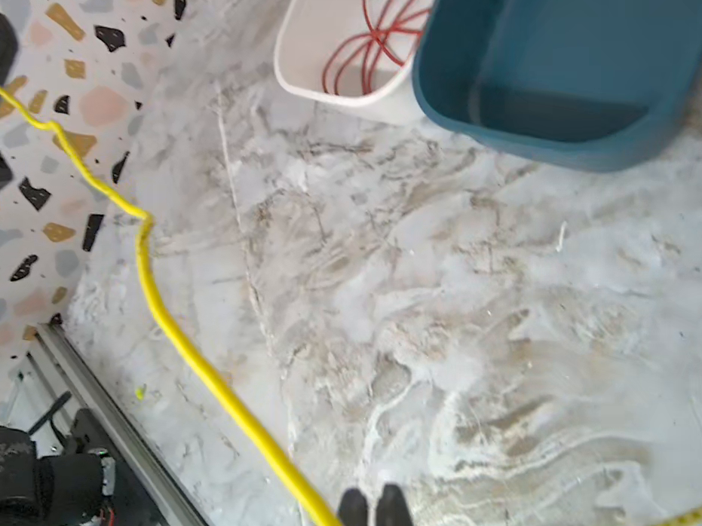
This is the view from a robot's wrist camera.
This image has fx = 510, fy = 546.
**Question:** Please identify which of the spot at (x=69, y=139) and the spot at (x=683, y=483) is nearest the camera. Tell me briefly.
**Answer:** The spot at (x=683, y=483).

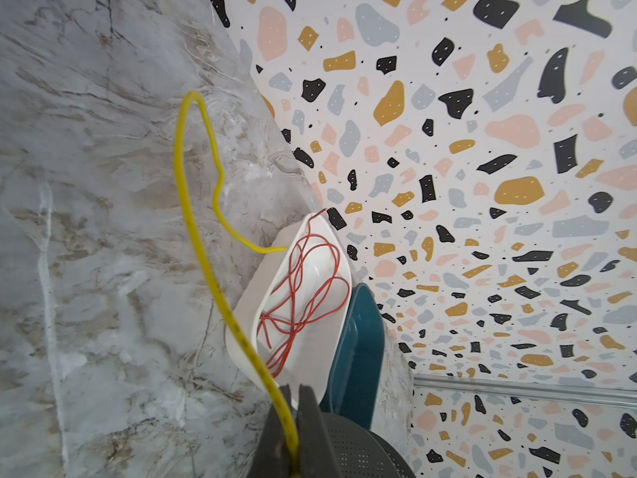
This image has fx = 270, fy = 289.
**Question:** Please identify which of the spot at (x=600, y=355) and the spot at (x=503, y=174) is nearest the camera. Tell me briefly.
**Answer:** The spot at (x=503, y=174).

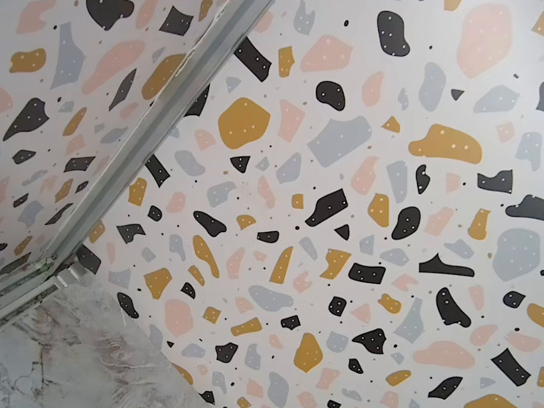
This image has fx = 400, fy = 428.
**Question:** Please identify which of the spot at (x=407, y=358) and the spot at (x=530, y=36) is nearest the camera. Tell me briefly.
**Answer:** The spot at (x=530, y=36).

